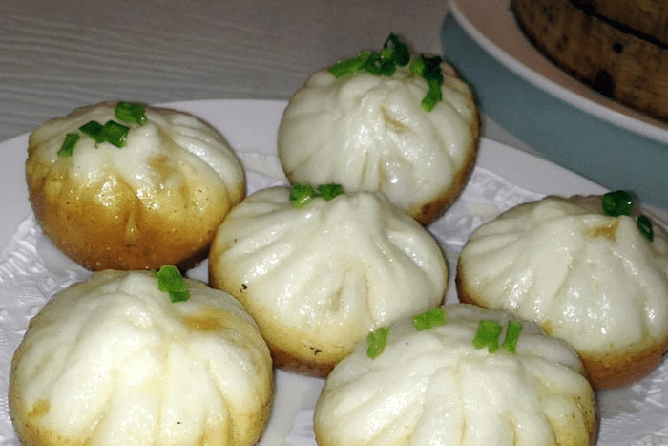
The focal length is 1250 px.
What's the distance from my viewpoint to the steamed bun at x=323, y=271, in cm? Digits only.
31.5
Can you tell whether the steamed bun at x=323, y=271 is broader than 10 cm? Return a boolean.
false
